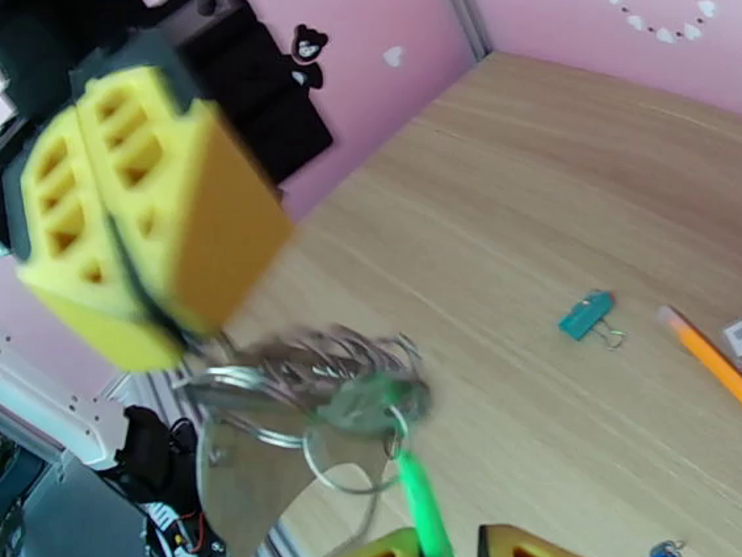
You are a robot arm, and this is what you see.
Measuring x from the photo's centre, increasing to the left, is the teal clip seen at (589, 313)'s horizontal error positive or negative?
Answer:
negative
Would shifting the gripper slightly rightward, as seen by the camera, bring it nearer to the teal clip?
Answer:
yes
